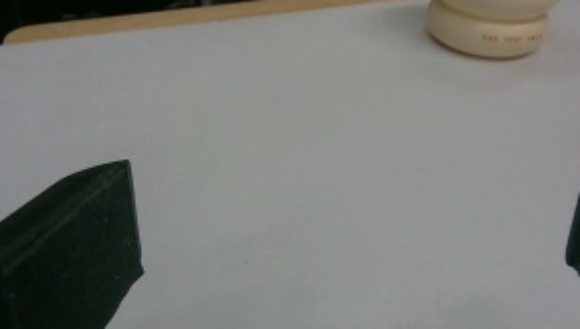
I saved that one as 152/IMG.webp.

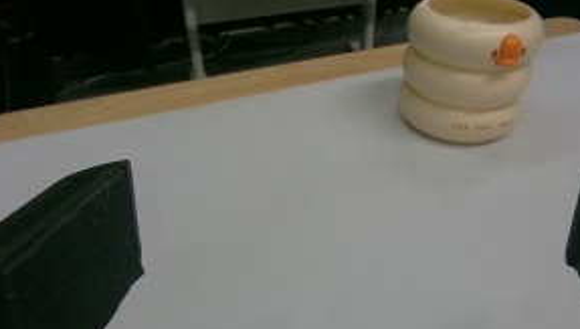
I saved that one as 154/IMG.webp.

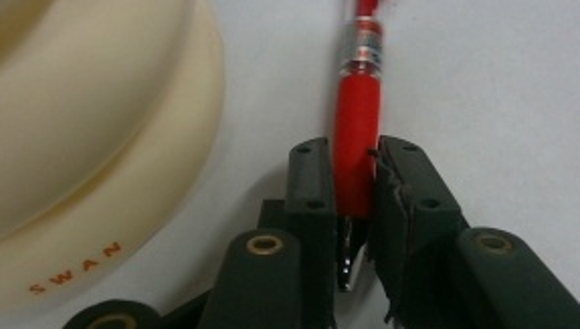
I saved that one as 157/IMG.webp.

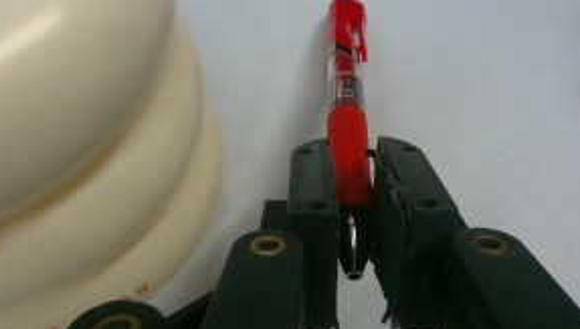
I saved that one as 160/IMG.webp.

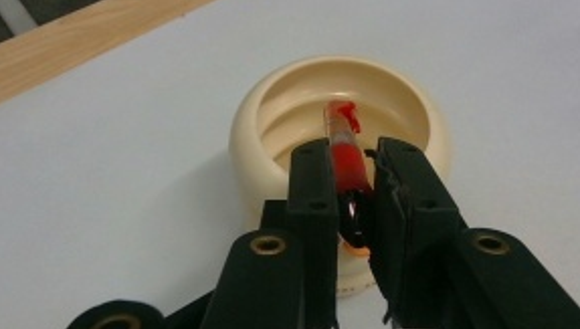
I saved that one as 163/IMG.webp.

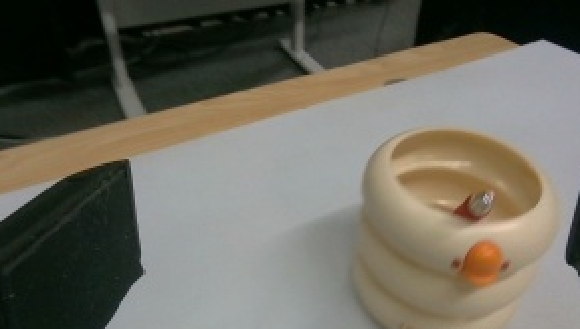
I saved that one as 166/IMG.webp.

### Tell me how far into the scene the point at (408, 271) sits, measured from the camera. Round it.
22 centimeters

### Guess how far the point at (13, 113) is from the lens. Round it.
164 centimeters

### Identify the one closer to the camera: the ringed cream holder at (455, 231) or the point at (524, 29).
The ringed cream holder at (455, 231)

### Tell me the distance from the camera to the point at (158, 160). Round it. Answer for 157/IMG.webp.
9 centimeters

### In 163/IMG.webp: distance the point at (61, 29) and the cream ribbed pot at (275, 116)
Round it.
30 centimeters

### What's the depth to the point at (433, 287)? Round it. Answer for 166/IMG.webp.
22 centimeters

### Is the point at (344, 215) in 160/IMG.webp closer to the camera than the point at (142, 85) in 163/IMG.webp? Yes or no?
Yes

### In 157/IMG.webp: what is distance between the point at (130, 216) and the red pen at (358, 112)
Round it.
5 centimeters

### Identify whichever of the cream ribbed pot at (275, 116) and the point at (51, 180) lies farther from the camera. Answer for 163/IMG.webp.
The point at (51, 180)

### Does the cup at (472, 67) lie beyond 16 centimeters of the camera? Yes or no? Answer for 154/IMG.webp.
Yes

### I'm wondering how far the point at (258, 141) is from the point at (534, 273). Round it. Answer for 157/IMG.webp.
8 centimeters

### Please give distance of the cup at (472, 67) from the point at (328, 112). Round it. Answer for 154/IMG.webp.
14 centimeters

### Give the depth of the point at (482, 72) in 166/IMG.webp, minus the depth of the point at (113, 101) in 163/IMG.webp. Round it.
20 centimeters

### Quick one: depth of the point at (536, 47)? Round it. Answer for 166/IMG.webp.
59 centimeters

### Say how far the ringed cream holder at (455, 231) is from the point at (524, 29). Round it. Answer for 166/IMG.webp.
128 centimeters

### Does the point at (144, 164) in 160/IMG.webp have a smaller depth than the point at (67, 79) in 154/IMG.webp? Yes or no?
Yes

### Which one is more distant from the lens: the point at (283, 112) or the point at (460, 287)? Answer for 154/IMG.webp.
The point at (283, 112)

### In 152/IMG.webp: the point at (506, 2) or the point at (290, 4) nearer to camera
The point at (506, 2)

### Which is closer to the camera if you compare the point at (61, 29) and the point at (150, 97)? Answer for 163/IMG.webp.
The point at (150, 97)

